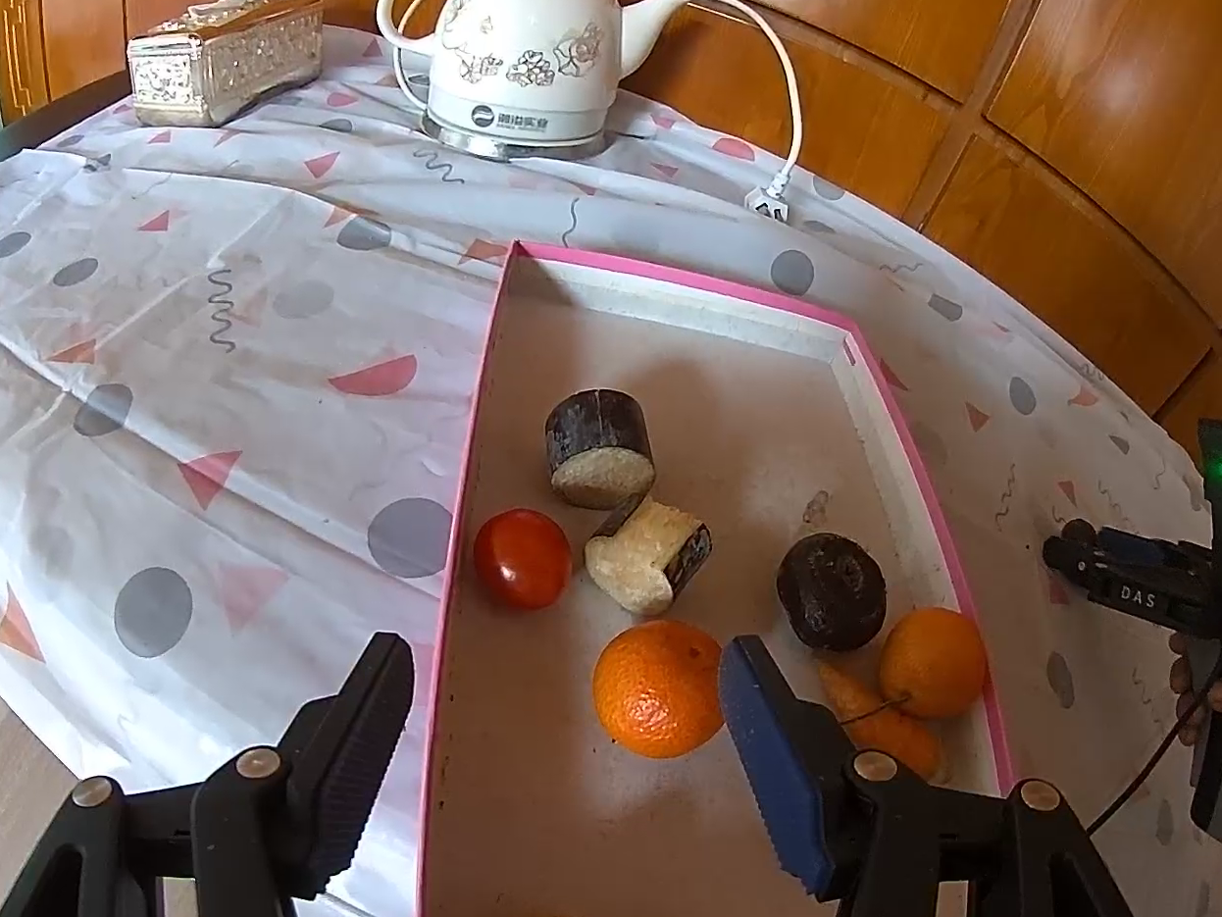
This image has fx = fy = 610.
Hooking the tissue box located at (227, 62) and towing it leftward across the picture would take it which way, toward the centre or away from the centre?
Away from the centre

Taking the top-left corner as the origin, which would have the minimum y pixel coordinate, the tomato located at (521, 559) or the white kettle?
The white kettle

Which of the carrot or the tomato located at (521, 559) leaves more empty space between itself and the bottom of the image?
The tomato

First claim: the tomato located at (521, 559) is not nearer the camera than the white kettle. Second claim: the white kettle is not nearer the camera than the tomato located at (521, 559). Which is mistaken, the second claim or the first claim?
The first claim

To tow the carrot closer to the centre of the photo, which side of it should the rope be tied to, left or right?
Left

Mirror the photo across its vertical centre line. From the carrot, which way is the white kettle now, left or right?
Right

